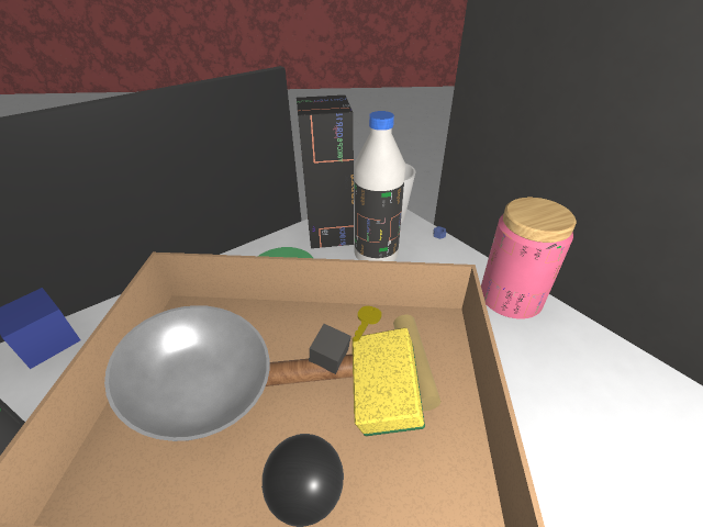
**Question:** Need depth of the point at (22,512) from the camera. (in mm)
**Answer:** Close to 316 mm.

**Question:** Find the distance between the jar seen at (526,256) and the camera. (in mm)
**Answer:** Roughly 435 mm.

**Question:** Is the sponge seen at (386,383) nearer the camera than the box seen at (327,168) is? (Y/N)
**Answer:** Y

